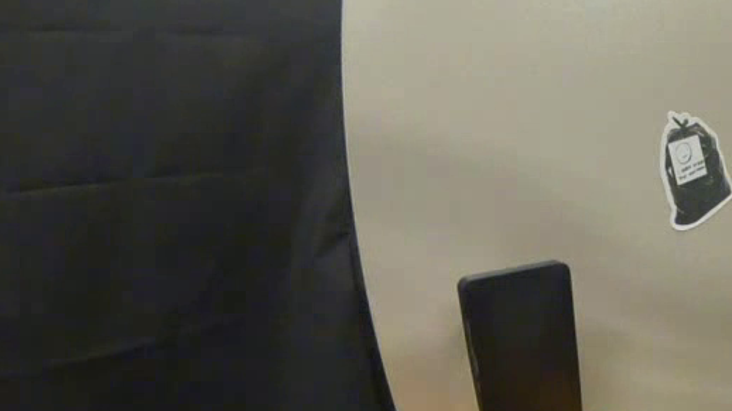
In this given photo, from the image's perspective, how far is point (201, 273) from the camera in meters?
0.97

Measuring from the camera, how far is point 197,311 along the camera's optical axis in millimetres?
952

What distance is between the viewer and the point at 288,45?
3.789 ft

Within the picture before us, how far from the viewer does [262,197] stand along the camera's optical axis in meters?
1.09

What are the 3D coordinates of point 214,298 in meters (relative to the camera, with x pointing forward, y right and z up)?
(0.980, -0.352, -0.220)

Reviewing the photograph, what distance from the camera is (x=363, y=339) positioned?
1191mm

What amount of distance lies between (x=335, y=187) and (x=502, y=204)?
1.11 m

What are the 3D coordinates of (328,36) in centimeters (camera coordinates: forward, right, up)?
(124.9, -14.3, 53.9)

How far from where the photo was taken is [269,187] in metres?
1.11

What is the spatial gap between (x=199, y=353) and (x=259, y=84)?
0.71m

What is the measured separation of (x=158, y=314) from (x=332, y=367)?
0.47 metres

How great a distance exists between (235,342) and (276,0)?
0.95 m

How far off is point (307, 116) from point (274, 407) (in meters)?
0.81

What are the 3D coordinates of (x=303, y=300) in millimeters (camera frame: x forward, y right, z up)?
(1120, -165, -256)

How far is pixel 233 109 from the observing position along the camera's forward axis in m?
1.05

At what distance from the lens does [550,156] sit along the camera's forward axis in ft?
0.45

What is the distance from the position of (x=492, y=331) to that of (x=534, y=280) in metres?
0.02

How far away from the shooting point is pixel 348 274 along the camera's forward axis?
47.77 inches
